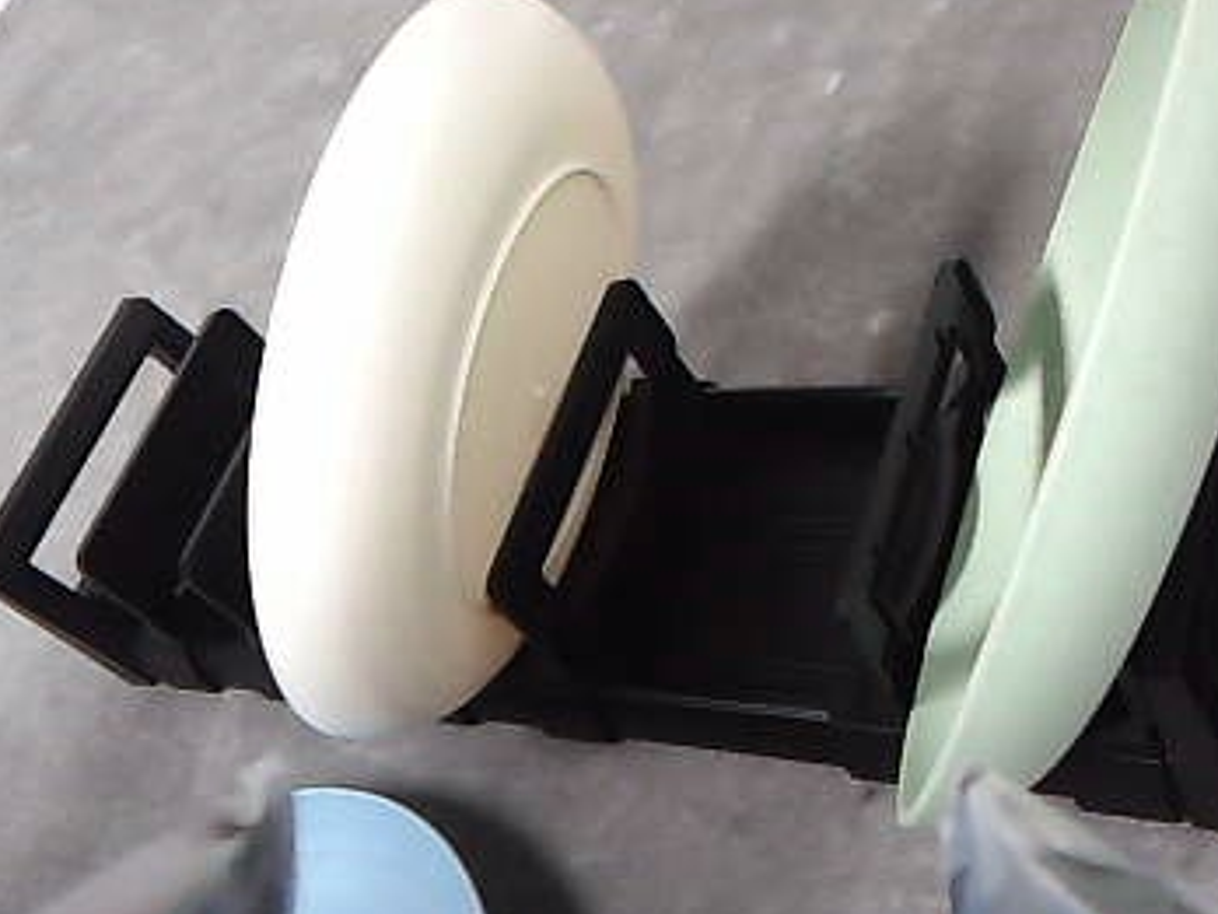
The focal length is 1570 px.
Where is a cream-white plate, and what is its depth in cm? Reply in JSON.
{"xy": [442, 393], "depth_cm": 34.9}
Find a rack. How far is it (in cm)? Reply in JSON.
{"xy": [740, 569], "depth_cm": 46.2}
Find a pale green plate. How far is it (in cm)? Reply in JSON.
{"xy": [1125, 344], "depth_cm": 23.8}
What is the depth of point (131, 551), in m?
0.520
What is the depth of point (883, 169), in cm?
53.1
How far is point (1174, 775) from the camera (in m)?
0.343
